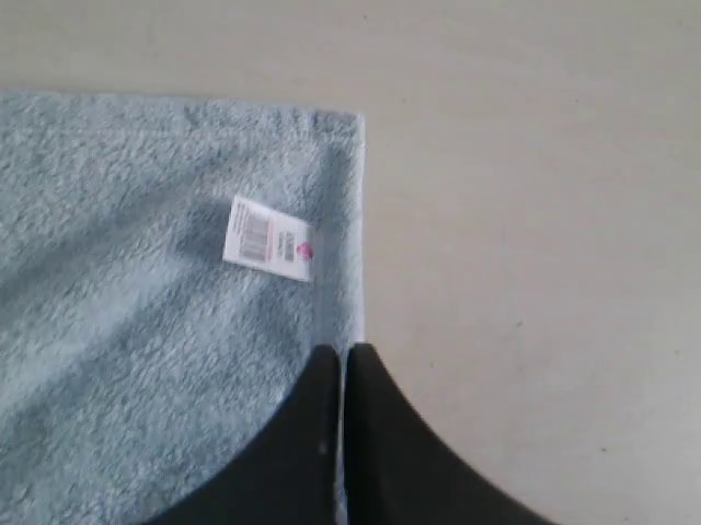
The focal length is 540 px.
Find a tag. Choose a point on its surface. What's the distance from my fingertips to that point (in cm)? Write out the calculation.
Where the fingertips would meet: at (345, 383), depth ≈ 12.0 cm
Tag: at (268, 240), depth ≈ 23.2 cm
Forward = object depth − fingertip depth = 23.2 − 12.0 = 11.2 cm
Right of the fingertips ≈ -3.3 cm
Down from the fingertips ≈ -3.2 cm
Straight-line distance = √(forward² + right² + down²) = √(11.2² + (-3.3)² + (-3.2)²) = 12.1 cm
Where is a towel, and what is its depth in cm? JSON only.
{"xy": [151, 352], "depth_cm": 21.0}
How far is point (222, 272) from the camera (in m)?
0.227
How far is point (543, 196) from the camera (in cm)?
29.4
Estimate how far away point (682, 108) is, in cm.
34.8
